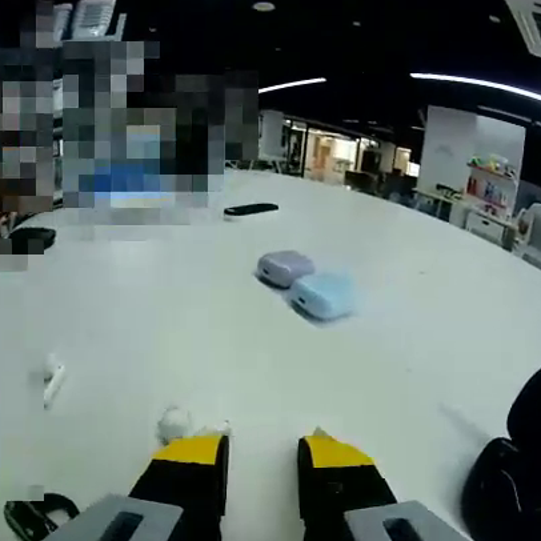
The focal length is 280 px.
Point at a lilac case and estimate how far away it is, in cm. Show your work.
Pixel: (284, 267)
Edges: (256, 269), (313, 269)
Span in the image = 313 - 256 = 57 px
Physical span: about 5.5 cm
Distance from the camera = focal length * physical span / span in the image = 280 * 5.5 / 57 = 27.0 cm
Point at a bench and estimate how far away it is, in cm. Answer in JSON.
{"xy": [385, 368], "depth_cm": 17.5}
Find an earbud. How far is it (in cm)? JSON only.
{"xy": [176, 425], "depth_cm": 12.2}
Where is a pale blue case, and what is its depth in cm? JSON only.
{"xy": [321, 296], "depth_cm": 21.3}
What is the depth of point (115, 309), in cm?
20.6
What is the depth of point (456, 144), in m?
3.06
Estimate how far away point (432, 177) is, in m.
3.60
